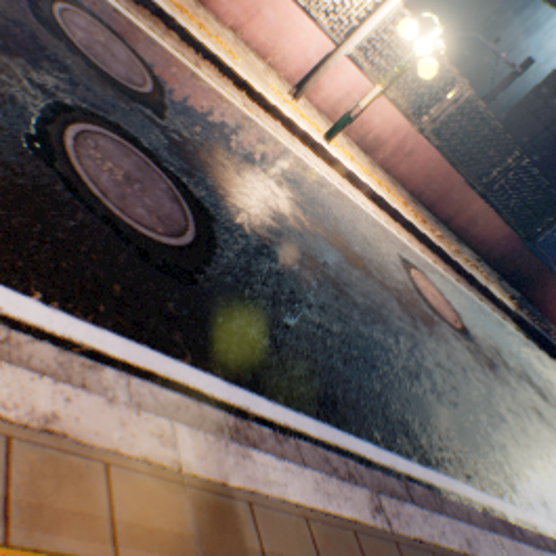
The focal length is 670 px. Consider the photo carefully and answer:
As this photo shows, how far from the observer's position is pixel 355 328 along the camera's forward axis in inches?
229

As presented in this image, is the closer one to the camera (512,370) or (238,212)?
(238,212)

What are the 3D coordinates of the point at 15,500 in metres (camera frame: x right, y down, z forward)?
(-0.69, 0.58, 1.91)

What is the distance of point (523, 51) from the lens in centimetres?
2550

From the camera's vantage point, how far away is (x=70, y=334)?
2.89 meters

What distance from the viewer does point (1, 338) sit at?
2.55 m

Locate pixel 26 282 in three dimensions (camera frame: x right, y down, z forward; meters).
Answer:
(-1.04, 0.00, 2.89)

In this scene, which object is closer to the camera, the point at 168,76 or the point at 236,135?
the point at 168,76

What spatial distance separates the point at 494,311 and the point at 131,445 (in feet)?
38.4

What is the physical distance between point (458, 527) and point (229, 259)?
2218 millimetres

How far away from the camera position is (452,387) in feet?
22.7

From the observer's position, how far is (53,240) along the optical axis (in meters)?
3.24

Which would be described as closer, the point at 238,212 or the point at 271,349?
the point at 271,349

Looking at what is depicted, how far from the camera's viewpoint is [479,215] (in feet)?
47.9

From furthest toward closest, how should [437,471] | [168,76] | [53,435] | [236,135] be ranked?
1. [236,135]
2. [168,76]
3. [437,471]
4. [53,435]

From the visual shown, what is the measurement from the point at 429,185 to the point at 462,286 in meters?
2.48

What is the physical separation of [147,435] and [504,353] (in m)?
9.19

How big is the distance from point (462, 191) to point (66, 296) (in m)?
12.1

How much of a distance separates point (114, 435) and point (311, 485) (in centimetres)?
110

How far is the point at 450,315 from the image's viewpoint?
9386mm

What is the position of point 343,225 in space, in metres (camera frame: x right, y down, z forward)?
(0.81, -0.68, 8.12)

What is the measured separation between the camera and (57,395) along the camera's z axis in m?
2.28

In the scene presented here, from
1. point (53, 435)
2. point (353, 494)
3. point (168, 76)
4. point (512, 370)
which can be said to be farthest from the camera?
point (512, 370)
